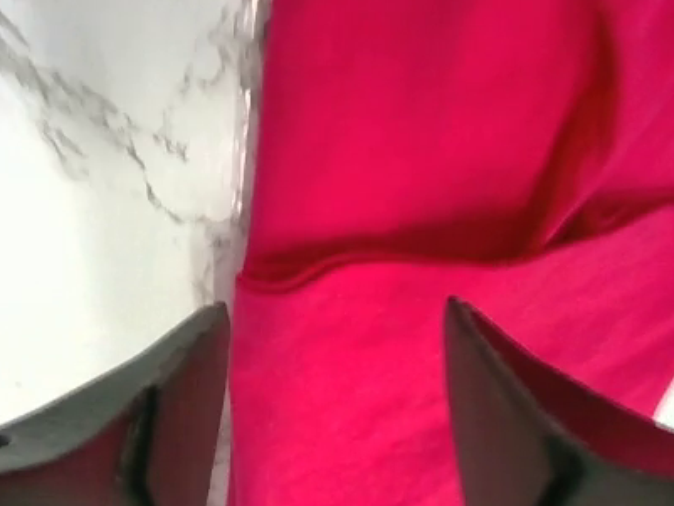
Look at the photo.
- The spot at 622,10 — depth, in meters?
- About 0.197 m.
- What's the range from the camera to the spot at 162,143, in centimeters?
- About 18.4 cm.
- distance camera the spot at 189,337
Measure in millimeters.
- About 117 mm.
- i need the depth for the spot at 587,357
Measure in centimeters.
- About 29.6 cm.
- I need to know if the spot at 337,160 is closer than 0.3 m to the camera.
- Yes.
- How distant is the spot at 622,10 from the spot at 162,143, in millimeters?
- About 144 mm.
